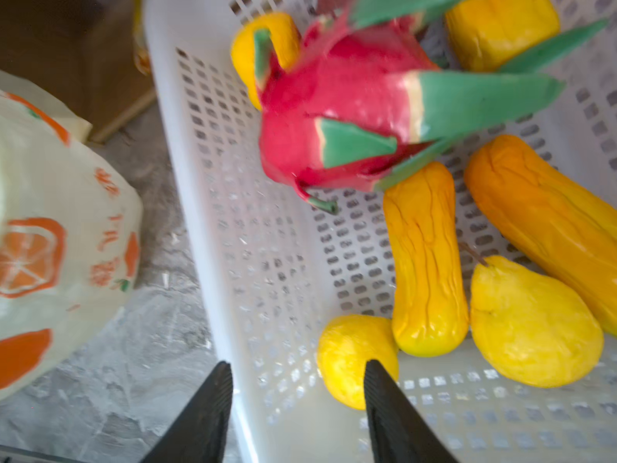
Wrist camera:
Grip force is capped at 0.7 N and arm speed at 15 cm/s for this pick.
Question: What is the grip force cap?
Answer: 0.7 N

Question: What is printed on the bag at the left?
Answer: It has orange markings, including a sliced citrus fruit.

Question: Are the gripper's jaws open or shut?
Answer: Open

Question: How far from the camera would you say pixel 401,205 is? [centimeters] Round it.
Answer: 17

Question: Hey, which is nearer the camera, the lemon at pixel 349,357 or pixel 74,367?
Answer: lemon at pixel 349,357

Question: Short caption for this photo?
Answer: Fruit in a white basket

